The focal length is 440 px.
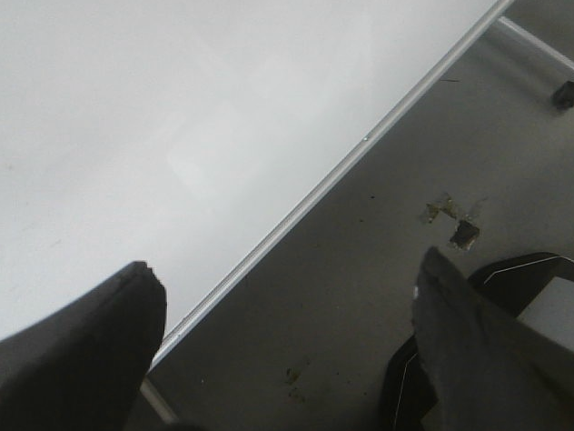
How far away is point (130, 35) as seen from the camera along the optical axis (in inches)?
11.52

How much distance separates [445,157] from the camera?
112.4 cm

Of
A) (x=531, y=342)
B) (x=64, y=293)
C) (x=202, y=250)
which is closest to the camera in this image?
(x=531, y=342)

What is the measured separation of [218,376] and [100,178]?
0.880m

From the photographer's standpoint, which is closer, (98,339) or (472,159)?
(98,339)

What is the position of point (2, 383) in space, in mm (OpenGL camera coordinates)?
(-40, -23, -64)

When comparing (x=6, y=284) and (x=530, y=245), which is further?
(x=530, y=245)

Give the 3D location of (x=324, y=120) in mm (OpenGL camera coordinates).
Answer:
(36, 90, -418)

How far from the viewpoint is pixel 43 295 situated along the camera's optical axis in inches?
13.82

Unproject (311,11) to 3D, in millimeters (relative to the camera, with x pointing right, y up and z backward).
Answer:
(19, 164, -352)

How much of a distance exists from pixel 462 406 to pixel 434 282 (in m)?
0.026

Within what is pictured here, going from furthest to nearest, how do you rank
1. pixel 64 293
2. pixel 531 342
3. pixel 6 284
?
pixel 64 293 > pixel 6 284 > pixel 531 342

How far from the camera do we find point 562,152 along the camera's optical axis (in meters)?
1.086

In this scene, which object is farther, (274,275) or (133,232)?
(274,275)

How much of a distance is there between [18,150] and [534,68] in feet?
4.016

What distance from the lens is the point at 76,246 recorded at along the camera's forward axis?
1.135ft

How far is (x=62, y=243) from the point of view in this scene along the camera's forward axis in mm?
338

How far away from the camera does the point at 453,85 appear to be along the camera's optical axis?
1.161 meters

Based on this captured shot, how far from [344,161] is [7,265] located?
1.014ft

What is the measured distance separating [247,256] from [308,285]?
2.237 ft

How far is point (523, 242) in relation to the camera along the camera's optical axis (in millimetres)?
1050

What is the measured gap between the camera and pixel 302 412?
41.43 inches

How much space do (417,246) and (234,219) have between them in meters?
0.767
